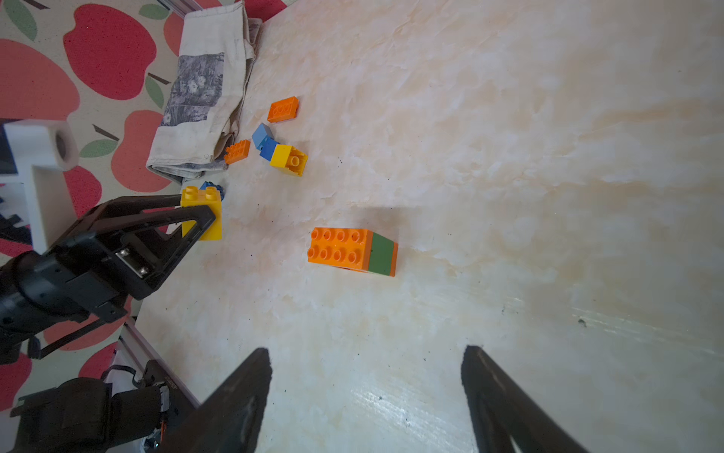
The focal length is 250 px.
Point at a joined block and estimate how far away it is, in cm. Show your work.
Pixel: (287, 161)
Endpoints: (273, 153), (305, 165)
Size in the image = sqrt((305 - 273)**2 + (165 - 153)**2) = 34 px
True size ~ 4.7 cm
Distance from the camera = focal length * true size / size in the image = 250 * 4.7 / 34 = 34.6 cm
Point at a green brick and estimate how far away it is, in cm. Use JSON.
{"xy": [380, 253], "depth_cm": 23.0}
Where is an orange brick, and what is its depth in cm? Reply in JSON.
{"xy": [283, 110], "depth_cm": 43.1}
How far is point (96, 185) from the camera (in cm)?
55.2
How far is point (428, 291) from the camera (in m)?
0.227
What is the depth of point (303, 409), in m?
0.266
